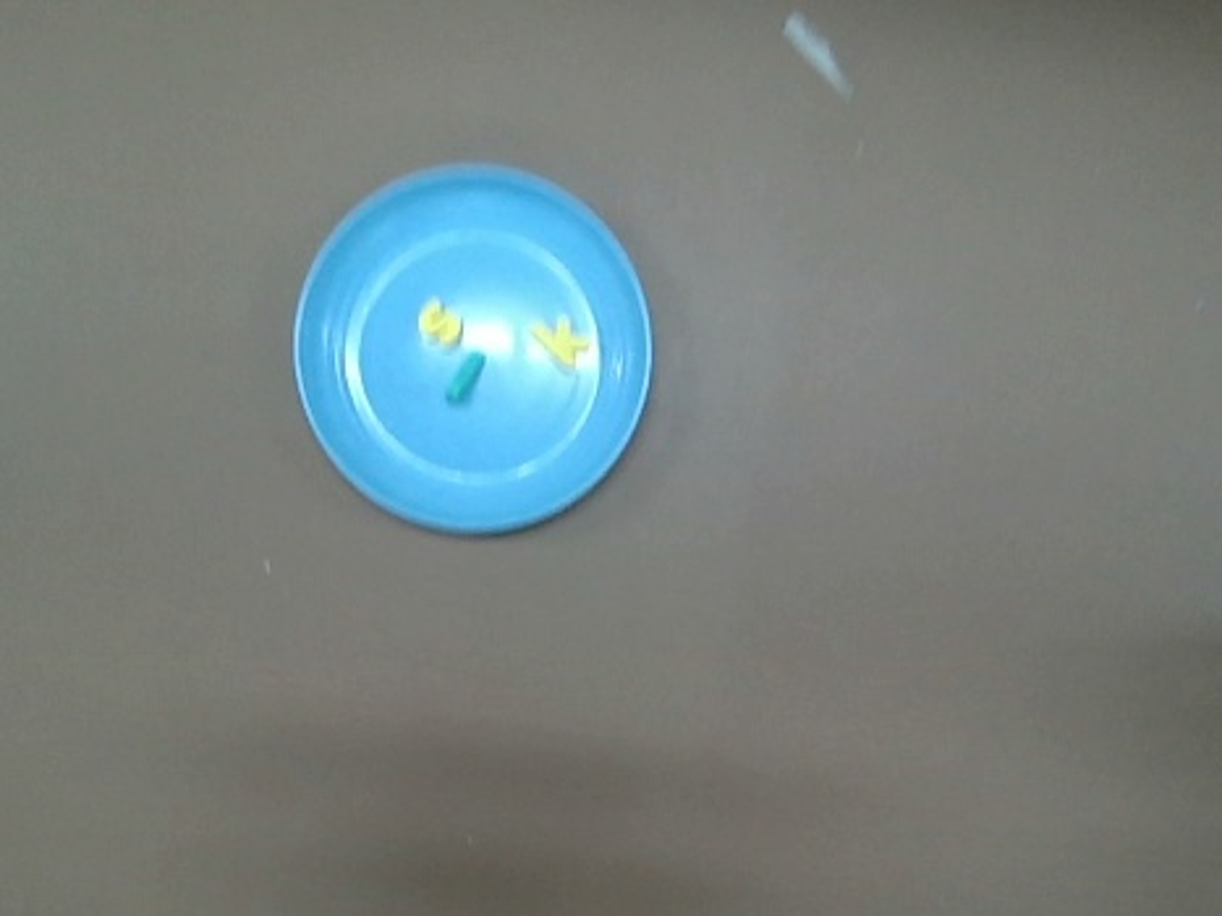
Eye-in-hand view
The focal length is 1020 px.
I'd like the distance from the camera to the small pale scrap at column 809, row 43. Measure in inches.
22 inches
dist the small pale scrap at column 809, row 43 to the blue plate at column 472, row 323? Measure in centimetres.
25 centimetres
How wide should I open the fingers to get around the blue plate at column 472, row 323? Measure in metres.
0.20 metres
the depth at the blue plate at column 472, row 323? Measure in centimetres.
57 centimetres
